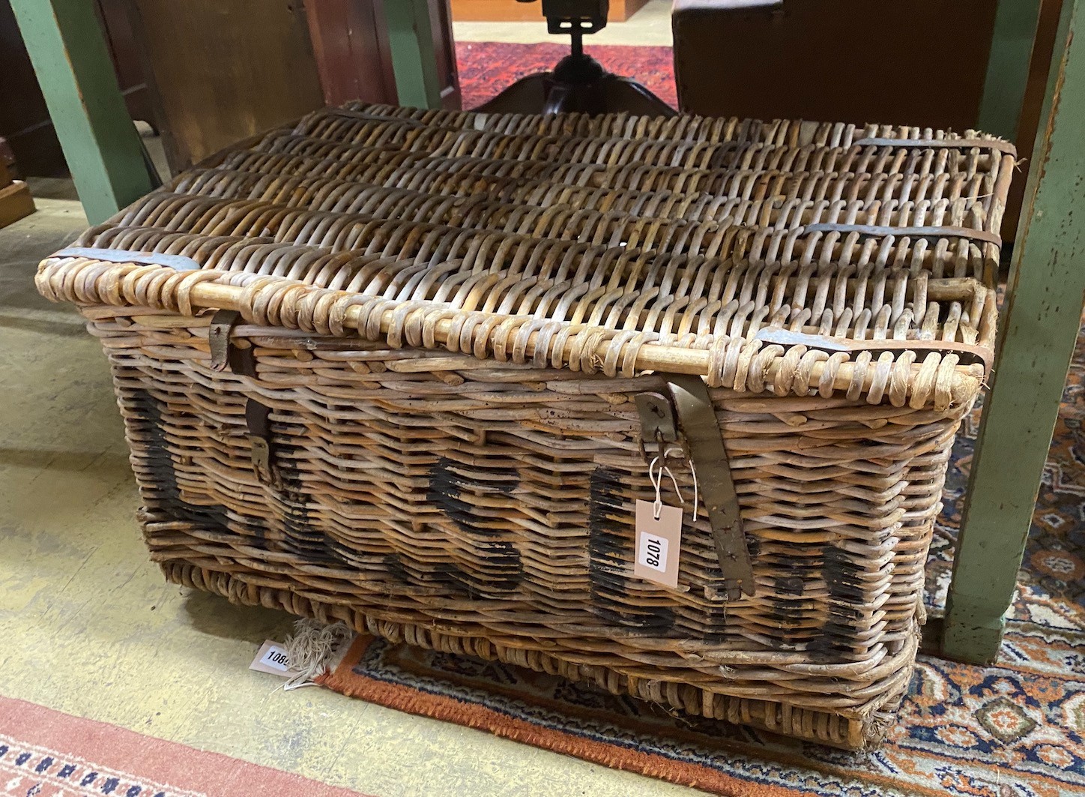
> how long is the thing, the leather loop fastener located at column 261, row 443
77 mm
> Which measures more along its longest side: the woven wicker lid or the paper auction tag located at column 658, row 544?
the woven wicker lid
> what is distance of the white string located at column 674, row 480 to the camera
1097 mm
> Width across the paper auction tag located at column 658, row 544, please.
35 mm
